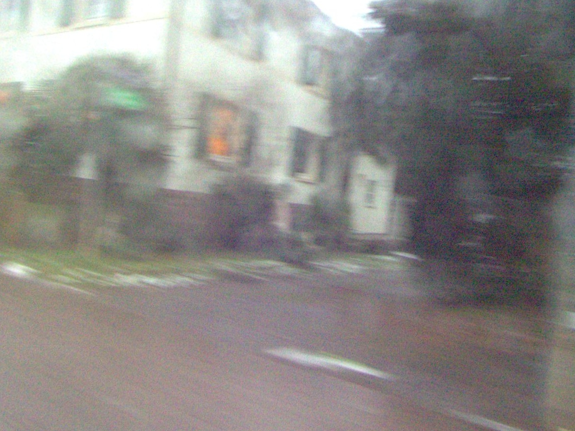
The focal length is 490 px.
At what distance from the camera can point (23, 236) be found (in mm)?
8467

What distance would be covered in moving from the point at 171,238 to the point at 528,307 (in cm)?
664

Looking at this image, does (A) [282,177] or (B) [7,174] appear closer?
(B) [7,174]

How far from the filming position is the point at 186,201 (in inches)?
466

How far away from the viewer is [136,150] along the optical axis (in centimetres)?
985

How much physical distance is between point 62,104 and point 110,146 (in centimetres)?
114

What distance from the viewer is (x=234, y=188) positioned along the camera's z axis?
1164 cm

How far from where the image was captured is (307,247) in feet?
37.0

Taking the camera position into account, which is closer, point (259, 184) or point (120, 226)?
point (120, 226)

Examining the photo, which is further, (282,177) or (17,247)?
(282,177)

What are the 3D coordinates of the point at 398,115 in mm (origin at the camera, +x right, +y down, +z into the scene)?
(1316, -1144, 5884)

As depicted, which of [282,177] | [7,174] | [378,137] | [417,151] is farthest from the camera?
[282,177]

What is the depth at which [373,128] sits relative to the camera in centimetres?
706

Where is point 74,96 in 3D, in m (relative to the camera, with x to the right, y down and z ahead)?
(-4.18, -2.24, 9.48)

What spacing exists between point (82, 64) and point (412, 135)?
24.5 feet

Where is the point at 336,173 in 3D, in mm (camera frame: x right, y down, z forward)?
(1801, -1534, 18576)

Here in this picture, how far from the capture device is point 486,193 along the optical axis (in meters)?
7.37

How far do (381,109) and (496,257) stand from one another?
9.22 ft

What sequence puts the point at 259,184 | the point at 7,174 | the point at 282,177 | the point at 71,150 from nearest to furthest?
the point at 7,174 → the point at 71,150 → the point at 259,184 → the point at 282,177

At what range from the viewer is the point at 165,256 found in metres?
9.11

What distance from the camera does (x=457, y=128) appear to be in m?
6.11

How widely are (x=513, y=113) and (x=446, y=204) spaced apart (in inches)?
77.6

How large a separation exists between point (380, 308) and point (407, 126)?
3.25 m
